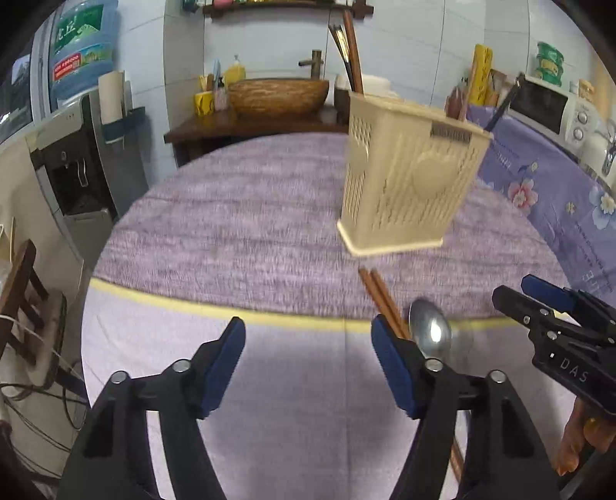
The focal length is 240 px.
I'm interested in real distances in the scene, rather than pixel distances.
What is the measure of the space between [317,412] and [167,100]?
974mm

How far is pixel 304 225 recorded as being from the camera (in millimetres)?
280

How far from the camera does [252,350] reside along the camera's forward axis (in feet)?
0.56

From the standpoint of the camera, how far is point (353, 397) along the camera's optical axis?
147 millimetres

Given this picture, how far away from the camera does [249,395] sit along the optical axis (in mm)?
144

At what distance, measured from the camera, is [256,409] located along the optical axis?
0.451ft

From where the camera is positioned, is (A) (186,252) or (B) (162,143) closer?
(A) (186,252)

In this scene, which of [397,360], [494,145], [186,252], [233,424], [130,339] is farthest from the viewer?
[494,145]

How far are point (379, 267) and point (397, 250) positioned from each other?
0.119 ft

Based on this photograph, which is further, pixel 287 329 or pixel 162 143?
pixel 162 143

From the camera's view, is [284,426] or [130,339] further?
[130,339]

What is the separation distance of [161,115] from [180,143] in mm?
143

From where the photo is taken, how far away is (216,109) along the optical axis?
85.7 cm

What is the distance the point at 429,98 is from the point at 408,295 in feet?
4.27

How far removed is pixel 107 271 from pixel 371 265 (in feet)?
1.01

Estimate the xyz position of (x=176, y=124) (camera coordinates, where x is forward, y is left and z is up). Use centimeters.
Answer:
(70.4, 51.8, 52.4)

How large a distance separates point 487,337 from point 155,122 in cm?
106.7

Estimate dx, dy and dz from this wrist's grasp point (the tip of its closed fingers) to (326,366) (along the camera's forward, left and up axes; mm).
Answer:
(34, -13, -47)

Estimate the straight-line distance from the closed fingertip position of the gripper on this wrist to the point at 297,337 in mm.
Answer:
58

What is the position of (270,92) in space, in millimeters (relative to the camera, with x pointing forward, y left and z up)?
(612, 124, 528)

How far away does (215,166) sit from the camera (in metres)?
0.39

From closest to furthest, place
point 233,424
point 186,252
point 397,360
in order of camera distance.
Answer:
point 397,360 → point 233,424 → point 186,252

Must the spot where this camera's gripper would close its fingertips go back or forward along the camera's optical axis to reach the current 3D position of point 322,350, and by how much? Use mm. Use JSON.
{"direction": "forward", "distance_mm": 43}

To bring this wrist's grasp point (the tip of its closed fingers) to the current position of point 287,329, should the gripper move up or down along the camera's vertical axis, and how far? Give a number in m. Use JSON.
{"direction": "down", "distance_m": 0.023}

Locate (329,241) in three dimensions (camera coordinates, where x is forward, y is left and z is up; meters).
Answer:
(0.262, -0.023, 0.018)

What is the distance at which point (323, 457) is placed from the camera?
11.5 cm

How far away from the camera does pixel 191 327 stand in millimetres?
177
